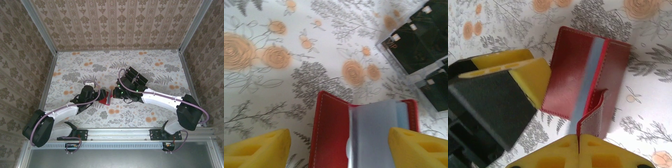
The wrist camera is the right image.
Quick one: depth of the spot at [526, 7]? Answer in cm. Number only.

29.3

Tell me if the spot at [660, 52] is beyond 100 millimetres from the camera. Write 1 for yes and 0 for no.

1

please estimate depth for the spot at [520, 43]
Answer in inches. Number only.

11.9

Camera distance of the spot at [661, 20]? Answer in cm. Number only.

17.3

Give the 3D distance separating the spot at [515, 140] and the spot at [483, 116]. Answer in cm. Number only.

2.9

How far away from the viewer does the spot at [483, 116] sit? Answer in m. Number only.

0.122

